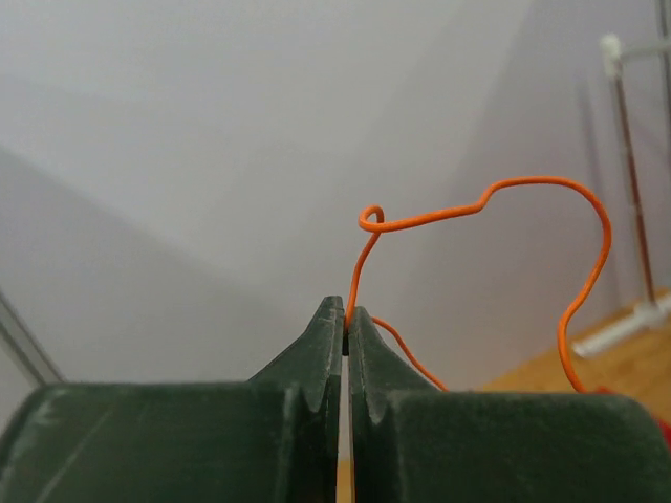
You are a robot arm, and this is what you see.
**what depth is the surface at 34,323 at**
About 0.660 meters.

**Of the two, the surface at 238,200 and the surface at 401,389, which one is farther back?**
The surface at 238,200.

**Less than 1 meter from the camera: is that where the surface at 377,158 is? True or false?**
True.

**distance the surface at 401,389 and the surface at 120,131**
About 0.655 meters.

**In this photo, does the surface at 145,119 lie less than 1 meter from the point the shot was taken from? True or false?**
True.

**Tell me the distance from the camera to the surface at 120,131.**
About 0.627 meters.

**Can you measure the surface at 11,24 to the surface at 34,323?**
About 0.396 meters.

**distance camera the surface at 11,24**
About 0.564 meters.

